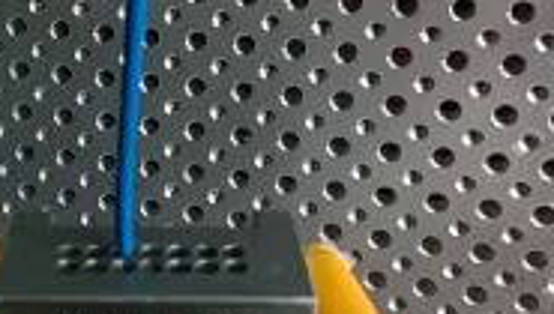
The spot at pixel (22,40) appears at a camera distance of 38 centimetres.
The camera sees the spot at pixel (450,165) at a depth of 37 centimetres.
The estimated depth of the spot at pixel (390,139) from the camera is 37 centimetres.
The estimated depth of the spot at pixel (297,7) from the camera is 36 centimetres.
